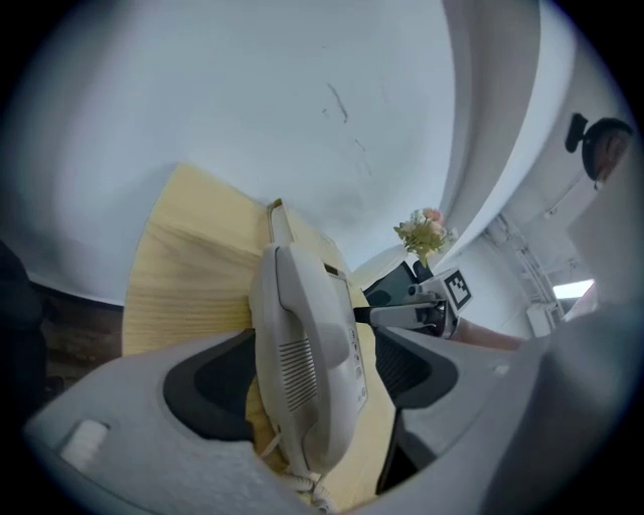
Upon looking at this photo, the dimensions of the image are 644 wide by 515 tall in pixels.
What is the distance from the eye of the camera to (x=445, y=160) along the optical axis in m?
0.42

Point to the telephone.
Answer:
(302,352)

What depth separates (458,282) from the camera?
197 millimetres

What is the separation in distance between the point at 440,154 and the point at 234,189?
2.104 ft

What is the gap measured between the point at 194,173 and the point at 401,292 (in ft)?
4.32

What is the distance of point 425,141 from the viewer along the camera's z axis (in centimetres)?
33.2

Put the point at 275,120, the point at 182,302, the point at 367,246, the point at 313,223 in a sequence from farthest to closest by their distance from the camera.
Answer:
the point at 367,246 → the point at 313,223 → the point at 275,120 → the point at 182,302

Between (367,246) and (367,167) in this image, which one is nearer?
(367,167)

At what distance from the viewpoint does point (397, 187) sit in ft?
1.52

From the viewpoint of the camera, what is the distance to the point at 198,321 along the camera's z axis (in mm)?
109

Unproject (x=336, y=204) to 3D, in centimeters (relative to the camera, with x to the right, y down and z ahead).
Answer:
(4.4, -14.8, 42.5)

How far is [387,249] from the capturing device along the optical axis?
1.563 feet

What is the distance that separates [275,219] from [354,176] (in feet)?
0.77

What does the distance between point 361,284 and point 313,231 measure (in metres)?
0.27

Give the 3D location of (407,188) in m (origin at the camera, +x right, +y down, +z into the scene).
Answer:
(0.313, -0.246, 0.487)

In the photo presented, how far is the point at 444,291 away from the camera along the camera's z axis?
0.627 ft

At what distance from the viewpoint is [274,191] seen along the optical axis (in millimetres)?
314

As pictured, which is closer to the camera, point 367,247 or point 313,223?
point 313,223
